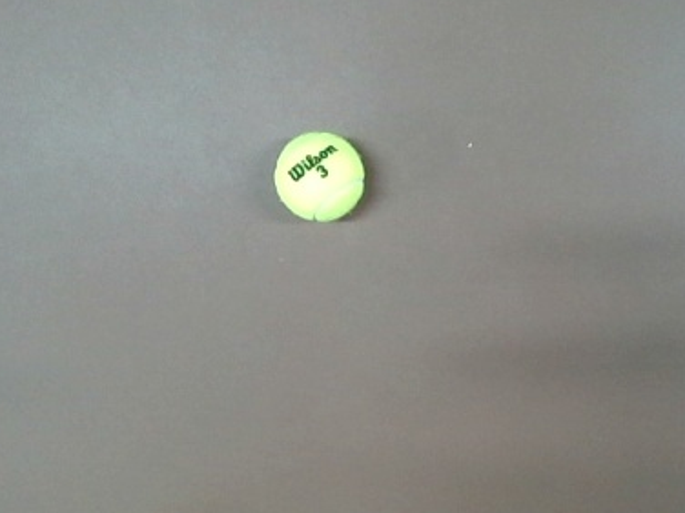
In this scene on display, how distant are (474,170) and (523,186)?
0.043m

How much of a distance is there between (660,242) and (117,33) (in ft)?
1.559

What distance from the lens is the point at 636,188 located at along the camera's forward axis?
0.572 meters

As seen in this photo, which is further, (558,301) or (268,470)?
(268,470)

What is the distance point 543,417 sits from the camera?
0.599 metres

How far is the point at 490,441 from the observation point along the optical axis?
60.6cm

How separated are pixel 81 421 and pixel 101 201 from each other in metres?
0.196

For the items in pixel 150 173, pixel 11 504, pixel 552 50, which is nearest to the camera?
pixel 552 50

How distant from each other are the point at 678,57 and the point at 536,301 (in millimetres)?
227

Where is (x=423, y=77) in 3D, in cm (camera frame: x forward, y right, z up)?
(57.9, 6.6, 14.4)

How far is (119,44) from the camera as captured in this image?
600 millimetres

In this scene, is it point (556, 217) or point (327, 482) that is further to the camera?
point (327, 482)

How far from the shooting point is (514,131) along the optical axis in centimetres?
57.7

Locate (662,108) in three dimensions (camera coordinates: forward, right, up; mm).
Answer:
(563, 261, 121)

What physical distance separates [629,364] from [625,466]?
0.311 feet

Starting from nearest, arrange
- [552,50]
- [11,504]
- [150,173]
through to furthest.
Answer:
[552,50] → [150,173] → [11,504]

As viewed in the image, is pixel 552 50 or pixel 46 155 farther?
pixel 46 155

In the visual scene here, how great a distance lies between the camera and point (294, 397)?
2.030ft

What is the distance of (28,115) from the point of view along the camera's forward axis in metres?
0.613

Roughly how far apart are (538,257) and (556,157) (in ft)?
0.274

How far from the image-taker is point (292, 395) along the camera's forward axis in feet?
2.030

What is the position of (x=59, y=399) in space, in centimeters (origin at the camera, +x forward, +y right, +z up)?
(63.9, -24.8, -12.7)

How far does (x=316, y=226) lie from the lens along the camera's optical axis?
60.1 cm
